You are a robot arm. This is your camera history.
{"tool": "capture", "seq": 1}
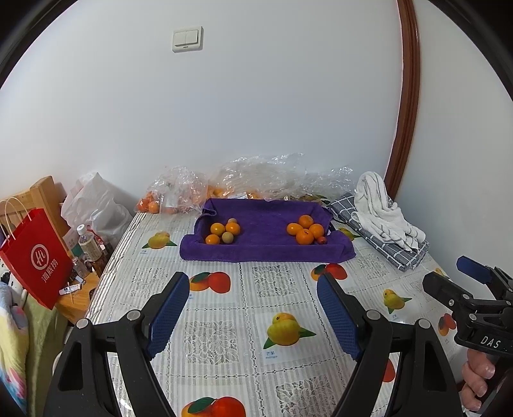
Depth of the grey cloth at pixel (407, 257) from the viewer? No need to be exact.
About 390 millimetres

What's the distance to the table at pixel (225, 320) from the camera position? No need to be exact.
About 288 millimetres

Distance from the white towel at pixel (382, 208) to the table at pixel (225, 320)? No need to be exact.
About 486 millimetres

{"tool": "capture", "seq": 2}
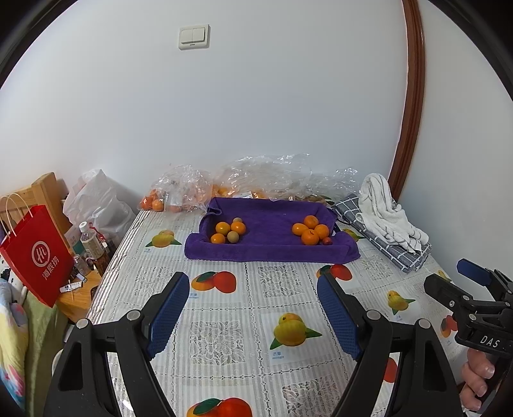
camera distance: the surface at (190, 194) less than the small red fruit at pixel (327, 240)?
No

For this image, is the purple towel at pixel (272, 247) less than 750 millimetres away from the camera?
Yes

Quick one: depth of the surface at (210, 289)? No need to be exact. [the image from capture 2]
About 337 millimetres

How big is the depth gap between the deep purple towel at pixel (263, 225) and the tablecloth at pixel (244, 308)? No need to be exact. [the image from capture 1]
About 206 millimetres

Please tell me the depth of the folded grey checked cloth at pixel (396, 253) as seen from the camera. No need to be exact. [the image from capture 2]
About 405 millimetres

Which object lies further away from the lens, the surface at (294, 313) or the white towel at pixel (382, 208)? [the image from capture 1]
The white towel at pixel (382, 208)

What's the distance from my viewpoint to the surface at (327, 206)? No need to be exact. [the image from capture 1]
About 606 millimetres

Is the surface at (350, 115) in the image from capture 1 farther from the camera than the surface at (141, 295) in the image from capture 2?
Yes

